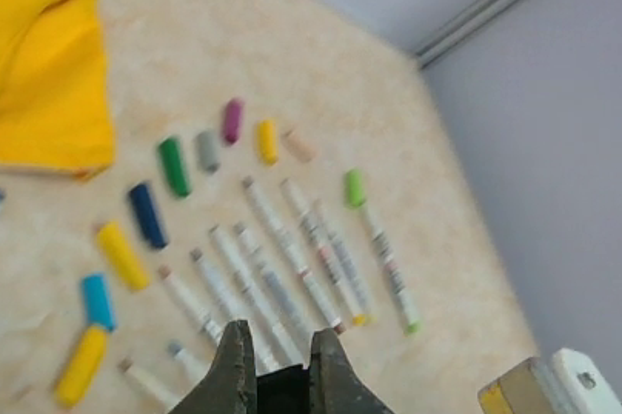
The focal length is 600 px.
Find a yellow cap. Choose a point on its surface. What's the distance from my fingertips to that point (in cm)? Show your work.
Where the fingertips would meet: pixel (290, 343), depth ≈ 14.9 cm
Yellow cap: pixel (113, 240), depth ≈ 32.9 cm
Forward = object depth − fingertip depth = 32.9 − 14.9 = 18.0 cm
Right of the fingertips ≈ -9.6 cm
Down from the fingertips ≈ -3.3 cm
Total distance = √(forward² + right² + down²) = √(18.0² + (-9.6)² + (-3.3)²) = 20.7 cm
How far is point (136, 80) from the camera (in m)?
0.41
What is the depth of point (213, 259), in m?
0.39
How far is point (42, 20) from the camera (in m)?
0.34
